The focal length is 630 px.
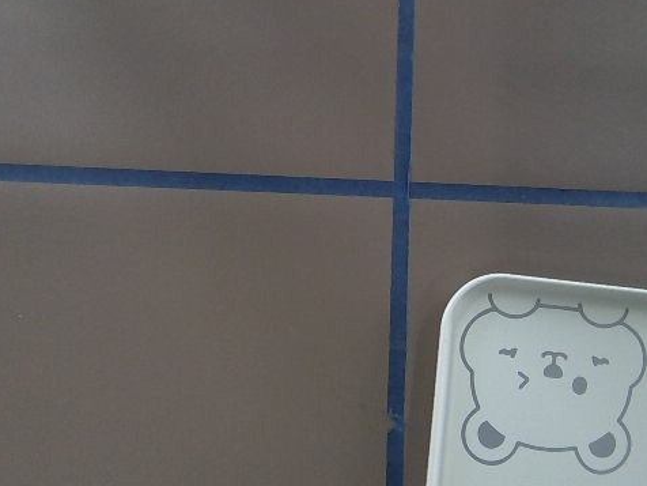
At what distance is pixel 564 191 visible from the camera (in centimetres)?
38.0

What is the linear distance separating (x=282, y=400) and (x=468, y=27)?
0.814ft

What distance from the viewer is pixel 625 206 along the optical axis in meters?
0.382

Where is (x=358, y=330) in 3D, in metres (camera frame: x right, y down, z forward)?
(0.020, 0.051, 0.365)

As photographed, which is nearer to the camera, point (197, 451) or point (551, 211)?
point (197, 451)

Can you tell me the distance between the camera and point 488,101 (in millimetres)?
383

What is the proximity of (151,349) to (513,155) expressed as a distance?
24.0 cm

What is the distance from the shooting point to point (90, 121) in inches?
14.50

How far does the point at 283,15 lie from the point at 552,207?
0.197m

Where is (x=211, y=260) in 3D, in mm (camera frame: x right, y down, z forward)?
(-64, 10, 364)

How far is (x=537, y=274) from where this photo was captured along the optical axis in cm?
37.4

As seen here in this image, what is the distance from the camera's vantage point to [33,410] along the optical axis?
35.0 cm

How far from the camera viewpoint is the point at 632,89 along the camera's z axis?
1.277 feet

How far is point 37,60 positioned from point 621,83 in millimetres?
348

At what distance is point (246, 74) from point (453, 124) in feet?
0.413

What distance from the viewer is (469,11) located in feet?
1.273

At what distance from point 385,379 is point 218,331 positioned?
100 mm

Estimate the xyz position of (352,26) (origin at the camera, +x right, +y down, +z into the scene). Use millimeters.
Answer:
(18, -129, 383)

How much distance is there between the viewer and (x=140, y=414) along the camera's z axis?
35.3 centimetres
